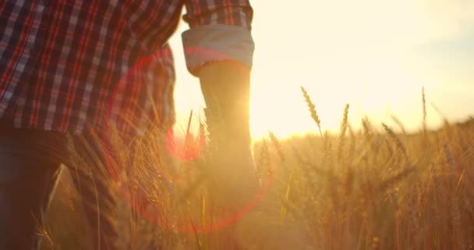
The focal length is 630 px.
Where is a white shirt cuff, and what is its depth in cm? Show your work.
Location: (217, 45)
Opposite edges: (184, 48), (253, 43)
Size in pixels = √((253 - 184)² + (48 - 43)²) = 69 px
Real size ≈ 13.0 cm
Distance = focal length × real size / size in pixels = 630 × 13.0 / 69 = 118.7 cm
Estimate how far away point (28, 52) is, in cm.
151.6
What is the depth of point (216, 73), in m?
1.142
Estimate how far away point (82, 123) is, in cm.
156.3
